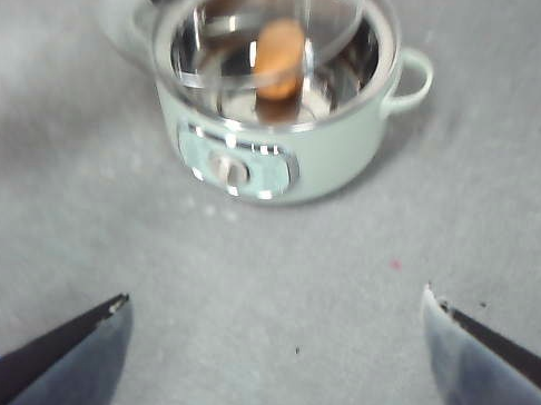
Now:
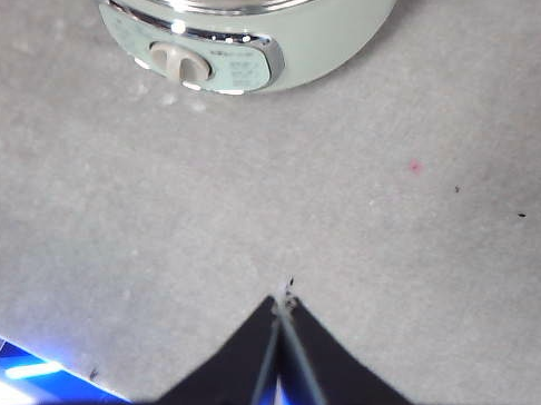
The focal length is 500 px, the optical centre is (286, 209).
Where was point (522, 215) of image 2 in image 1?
[483, 305]
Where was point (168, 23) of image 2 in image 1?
[224, 140]
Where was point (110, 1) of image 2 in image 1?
[188, 124]
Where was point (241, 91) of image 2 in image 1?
[268, 193]
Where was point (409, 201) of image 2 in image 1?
[392, 290]
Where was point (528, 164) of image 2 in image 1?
[484, 266]
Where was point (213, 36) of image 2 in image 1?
[253, 148]
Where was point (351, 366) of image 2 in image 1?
on the gripper
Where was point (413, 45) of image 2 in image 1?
[391, 182]
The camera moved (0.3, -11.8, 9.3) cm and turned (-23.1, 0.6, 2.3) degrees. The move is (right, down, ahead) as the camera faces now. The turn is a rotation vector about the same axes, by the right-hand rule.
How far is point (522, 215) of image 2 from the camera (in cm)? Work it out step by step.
Same point in image 1: (483, 305)
Lens distortion: small
With the camera's turn undone = (483, 305) rotated by (23.1, -0.6, -2.3) degrees = (478, 93)
Shift in y = 93 - 215 = -122 px
Pixels from centre = 93 - 209 = -116 px
Depth = (focal length * move down - pixels from centre * move ahead) / shift = (500 * (-11.8) - (-116) * 9.3) / (-122) = (-5900 - (-1078.8)) / (-122) = -4821.2 / (-122) = 39.5 cm
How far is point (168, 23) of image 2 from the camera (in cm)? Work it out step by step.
Same point in image 1: (224, 140)
Lens distortion: small
With the camera's turn undone = (224, 140) rotated by (23.1, -0.6, -2.3) degrees = (201, -88)
Shift in y = -88 - 23 = -111 px
Pixels from centre = -88 - 209 = -297 px
Depth = (focal length * move down - pixels from centre * move ahead) / shift = (500 * (-11.8) - (-297) * 9.3) / (-111) = (-5900 - (-2762.1)) / (-111) = -3137.9 / (-111) = 28.3 cm
